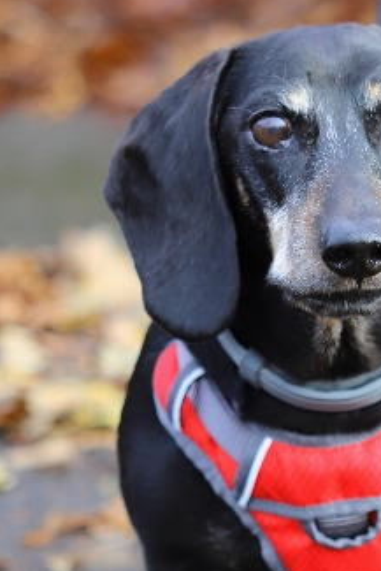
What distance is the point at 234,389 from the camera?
2.69 m

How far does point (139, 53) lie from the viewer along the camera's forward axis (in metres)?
8.23

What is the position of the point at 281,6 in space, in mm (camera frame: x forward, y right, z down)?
(8582, 452, -1381)

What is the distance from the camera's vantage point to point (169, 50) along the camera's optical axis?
8.23 m

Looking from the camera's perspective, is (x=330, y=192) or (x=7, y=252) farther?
(x=7, y=252)

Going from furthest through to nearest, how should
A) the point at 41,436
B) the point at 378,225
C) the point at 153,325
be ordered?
1. the point at 41,436
2. the point at 153,325
3. the point at 378,225

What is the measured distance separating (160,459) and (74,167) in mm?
4225

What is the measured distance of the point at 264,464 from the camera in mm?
2584

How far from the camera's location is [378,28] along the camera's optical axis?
2.81m

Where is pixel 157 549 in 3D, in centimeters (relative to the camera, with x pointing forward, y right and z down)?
(271, -5, 41)

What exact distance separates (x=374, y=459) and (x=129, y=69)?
5.67 metres

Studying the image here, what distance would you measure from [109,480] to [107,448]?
0.66 ft

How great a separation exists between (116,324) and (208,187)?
8.18 ft

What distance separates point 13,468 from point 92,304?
1135 mm

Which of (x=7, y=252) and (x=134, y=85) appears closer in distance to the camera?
(x=7, y=252)

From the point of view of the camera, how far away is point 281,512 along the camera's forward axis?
2593 millimetres

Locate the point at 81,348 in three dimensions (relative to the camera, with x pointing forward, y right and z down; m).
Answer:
(4.98, -0.31, 0.18)

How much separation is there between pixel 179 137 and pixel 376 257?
42 centimetres

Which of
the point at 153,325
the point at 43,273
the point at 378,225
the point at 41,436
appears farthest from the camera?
the point at 43,273

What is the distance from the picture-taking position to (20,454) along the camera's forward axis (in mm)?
4305

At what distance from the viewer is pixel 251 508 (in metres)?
2.60

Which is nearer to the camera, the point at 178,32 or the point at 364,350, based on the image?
the point at 364,350

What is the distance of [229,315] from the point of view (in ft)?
8.46
